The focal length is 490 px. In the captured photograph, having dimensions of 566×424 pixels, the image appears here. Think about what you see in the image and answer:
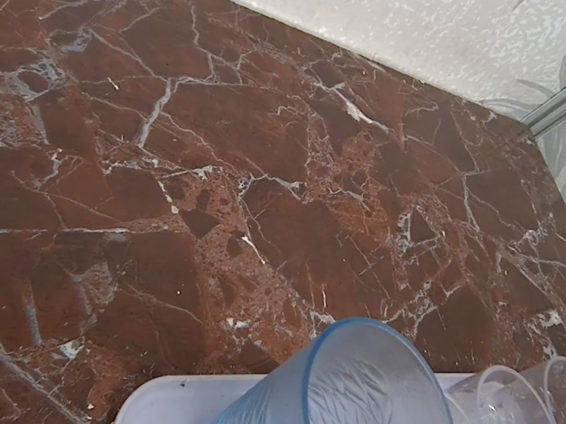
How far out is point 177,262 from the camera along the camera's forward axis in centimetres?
35.3

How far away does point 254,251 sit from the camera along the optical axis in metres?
0.40

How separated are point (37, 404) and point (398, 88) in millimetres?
542

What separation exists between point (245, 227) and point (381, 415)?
18.9 cm

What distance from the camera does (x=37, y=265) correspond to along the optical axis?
11.82 inches

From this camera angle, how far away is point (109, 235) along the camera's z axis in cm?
33.5

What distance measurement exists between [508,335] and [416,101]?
30.4cm

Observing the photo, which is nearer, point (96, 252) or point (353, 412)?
point (353, 412)

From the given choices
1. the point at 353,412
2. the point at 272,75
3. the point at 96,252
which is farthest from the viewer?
the point at 272,75

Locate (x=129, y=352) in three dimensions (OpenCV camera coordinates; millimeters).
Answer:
(-95, 81, 307)

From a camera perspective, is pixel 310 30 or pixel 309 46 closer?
pixel 309 46

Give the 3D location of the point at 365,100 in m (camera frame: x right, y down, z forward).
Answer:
(0.100, -0.128, 0.591)

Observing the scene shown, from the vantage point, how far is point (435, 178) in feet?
1.96

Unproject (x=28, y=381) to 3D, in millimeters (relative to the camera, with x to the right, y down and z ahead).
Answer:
(-139, 87, 270)

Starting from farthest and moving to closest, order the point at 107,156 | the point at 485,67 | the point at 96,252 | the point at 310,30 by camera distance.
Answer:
the point at 485,67 > the point at 310,30 > the point at 107,156 > the point at 96,252

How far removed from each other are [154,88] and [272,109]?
0.402ft

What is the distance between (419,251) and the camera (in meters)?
0.51

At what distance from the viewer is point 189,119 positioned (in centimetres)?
42.3

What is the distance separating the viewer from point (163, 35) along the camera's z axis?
45.1 cm

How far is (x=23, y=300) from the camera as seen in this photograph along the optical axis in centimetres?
28.7

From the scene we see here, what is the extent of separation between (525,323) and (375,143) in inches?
10.17

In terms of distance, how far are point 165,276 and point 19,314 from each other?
93 mm

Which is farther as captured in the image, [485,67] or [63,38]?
[485,67]
